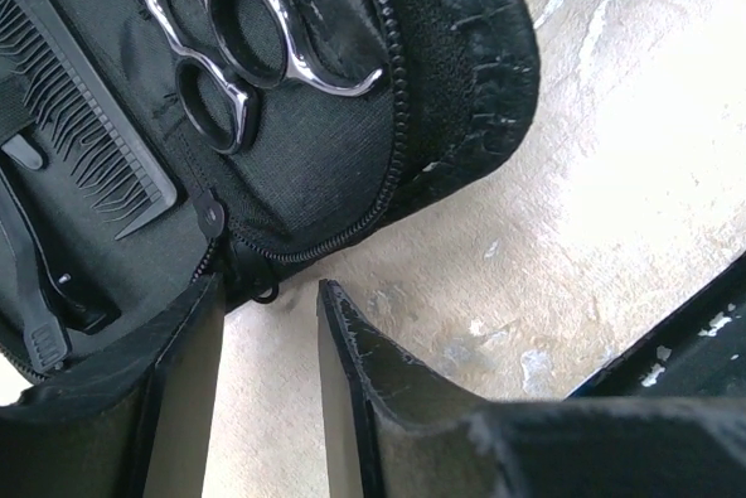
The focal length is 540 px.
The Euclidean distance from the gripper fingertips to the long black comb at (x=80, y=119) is 7 centimetres.
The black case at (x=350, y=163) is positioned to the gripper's right.
